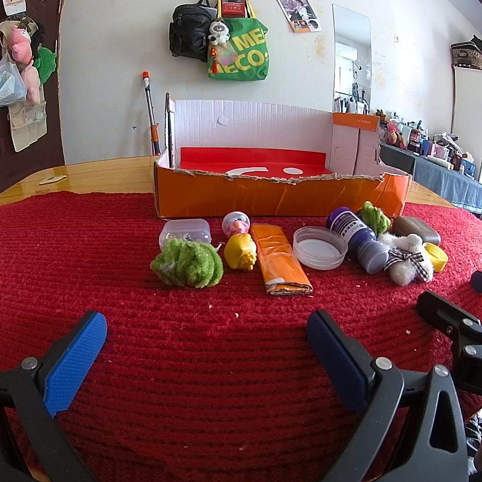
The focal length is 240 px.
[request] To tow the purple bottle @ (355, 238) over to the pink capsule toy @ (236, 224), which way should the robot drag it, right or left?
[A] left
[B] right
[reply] [A]
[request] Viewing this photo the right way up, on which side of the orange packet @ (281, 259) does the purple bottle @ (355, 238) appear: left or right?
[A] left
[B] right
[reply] [B]
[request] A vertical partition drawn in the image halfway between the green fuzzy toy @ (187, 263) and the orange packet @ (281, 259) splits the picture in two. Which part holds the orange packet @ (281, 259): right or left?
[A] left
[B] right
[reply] [B]
